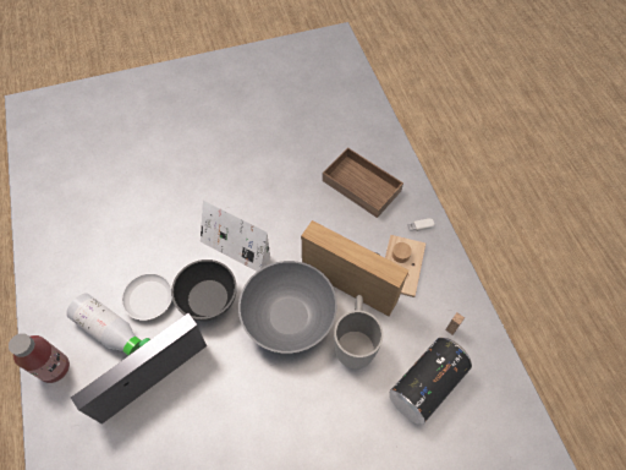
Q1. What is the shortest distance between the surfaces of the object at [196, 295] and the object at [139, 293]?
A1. 1.2 centimetres.

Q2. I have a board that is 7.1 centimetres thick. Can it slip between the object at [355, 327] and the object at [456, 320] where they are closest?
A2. Yes.

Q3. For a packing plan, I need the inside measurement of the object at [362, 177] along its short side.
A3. 7.3 centimetres.

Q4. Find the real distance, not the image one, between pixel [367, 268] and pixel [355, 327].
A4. 11.5 centimetres.

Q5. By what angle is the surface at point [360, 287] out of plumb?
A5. 0°.

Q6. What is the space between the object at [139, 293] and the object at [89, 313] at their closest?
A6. 1.2 centimetres.

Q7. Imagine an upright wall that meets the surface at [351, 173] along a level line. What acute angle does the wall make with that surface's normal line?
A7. 0°.

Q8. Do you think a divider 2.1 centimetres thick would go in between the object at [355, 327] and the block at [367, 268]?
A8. No.

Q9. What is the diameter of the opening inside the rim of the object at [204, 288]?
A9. 9.8 centimetres.

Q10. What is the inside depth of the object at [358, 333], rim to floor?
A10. 7.3 centimetres.

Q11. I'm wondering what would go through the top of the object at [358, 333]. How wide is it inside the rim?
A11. 6.7 centimetres.

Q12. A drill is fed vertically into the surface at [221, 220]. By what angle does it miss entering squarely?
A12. 68°.

